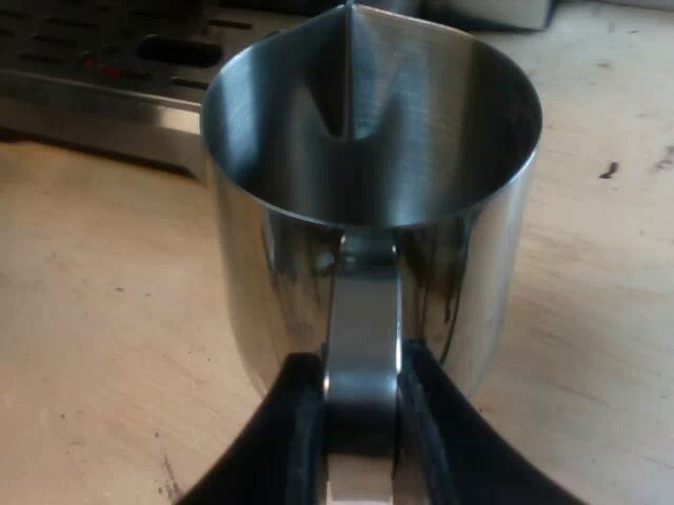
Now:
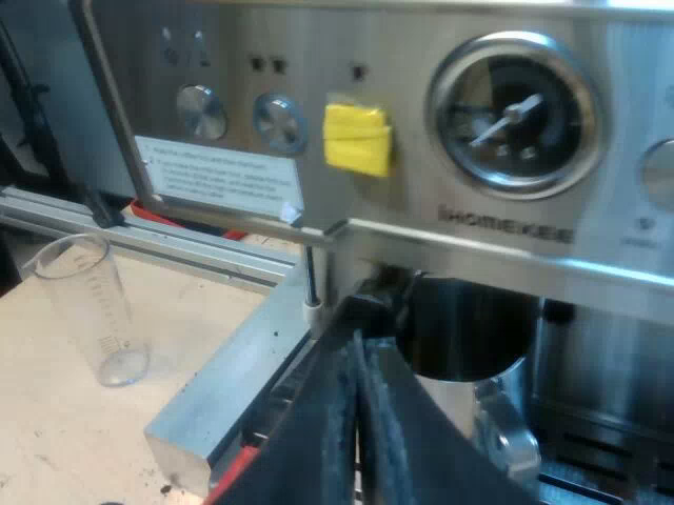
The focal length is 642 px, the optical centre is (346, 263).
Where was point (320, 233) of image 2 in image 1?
out of view
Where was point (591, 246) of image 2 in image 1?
out of view
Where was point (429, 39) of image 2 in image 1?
out of view
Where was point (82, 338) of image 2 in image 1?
out of view
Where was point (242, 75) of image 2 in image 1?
out of view
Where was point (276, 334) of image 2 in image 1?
out of view
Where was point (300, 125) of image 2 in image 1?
out of view
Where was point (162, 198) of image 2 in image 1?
out of view
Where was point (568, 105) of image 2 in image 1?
out of view
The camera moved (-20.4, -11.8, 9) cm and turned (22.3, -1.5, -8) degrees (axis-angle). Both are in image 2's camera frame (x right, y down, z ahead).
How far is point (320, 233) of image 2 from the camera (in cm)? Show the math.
Same point in image 1: out of view, so can't triangulate
Depth ≈ 22.7 cm
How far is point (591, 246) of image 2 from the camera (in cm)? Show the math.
Same point in image 1: out of view, so can't triangulate
Depth ≈ 18.1 cm
